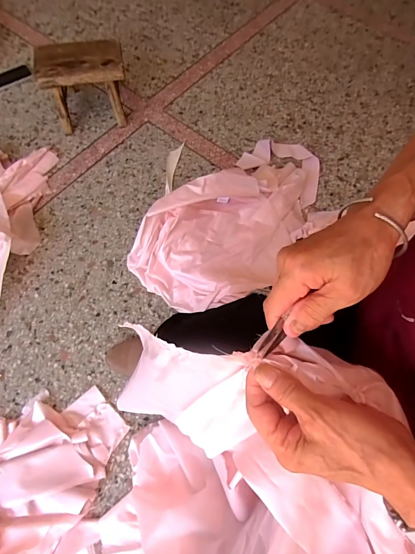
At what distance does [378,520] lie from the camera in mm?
273

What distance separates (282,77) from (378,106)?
35.6cm

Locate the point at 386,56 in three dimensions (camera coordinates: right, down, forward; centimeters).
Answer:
(68.7, -84.4, 129.3)

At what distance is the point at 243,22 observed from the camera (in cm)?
138.7

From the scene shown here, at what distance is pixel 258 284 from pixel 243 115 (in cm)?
66.6

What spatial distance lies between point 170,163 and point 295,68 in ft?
2.147

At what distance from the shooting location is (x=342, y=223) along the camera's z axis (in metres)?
0.265

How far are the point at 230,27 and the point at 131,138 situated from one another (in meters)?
0.719

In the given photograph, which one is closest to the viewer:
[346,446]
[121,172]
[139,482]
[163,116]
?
[346,446]

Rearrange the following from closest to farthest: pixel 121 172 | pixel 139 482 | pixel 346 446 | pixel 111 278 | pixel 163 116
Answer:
pixel 346 446 → pixel 139 482 → pixel 111 278 → pixel 121 172 → pixel 163 116

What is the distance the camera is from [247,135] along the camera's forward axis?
1.106 metres

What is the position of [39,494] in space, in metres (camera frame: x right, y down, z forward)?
(-0.343, 0.445, 0.646)

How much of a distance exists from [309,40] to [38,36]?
3.437ft

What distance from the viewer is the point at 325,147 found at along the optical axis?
108.7cm

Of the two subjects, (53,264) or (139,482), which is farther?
(53,264)

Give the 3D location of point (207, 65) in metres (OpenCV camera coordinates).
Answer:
(0.000, -0.782, 1.233)

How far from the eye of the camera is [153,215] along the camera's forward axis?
81.5cm

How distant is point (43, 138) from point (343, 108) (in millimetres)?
1018

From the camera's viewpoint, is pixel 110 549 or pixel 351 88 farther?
pixel 351 88

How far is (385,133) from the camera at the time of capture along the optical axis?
3.703ft

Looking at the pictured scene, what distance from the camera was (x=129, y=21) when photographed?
1.336 metres

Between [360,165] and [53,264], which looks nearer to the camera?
[53,264]

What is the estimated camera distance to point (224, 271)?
831 millimetres
